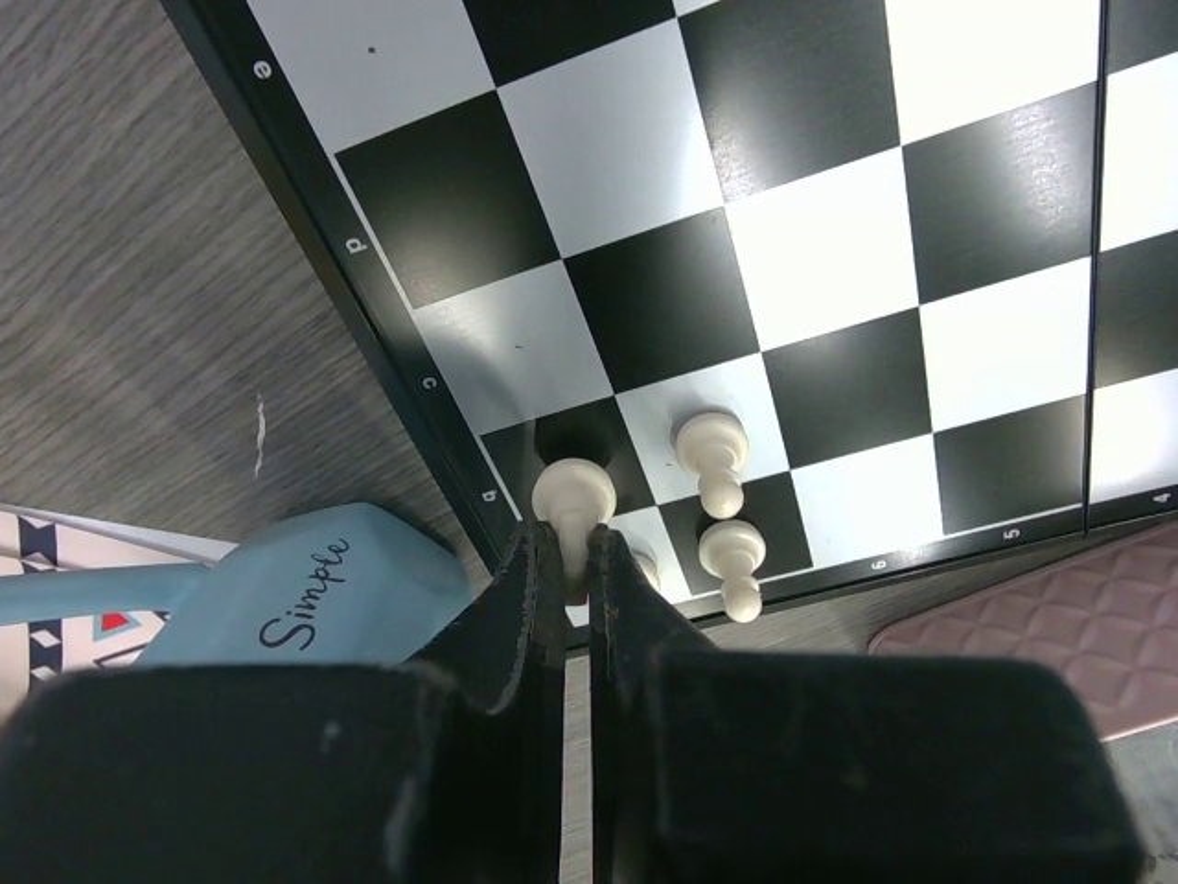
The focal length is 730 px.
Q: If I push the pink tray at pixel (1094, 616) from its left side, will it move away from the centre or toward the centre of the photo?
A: away from the centre
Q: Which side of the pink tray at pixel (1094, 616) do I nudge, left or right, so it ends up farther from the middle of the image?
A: left
